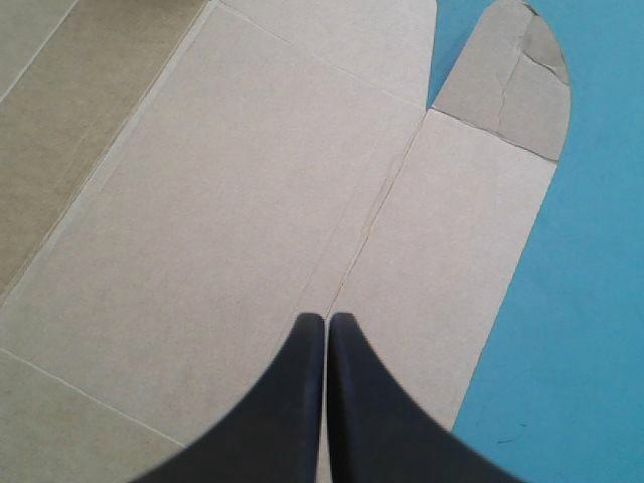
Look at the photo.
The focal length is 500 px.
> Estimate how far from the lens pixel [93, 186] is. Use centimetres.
Looks like 34.0 cm.
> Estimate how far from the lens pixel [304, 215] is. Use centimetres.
Looks like 33.8 cm.
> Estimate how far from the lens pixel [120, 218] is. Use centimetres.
Looks like 33.3 cm.
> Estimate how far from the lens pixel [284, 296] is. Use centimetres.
Looks like 32.2 cm.
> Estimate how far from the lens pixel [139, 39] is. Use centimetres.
Looks like 37.5 cm.
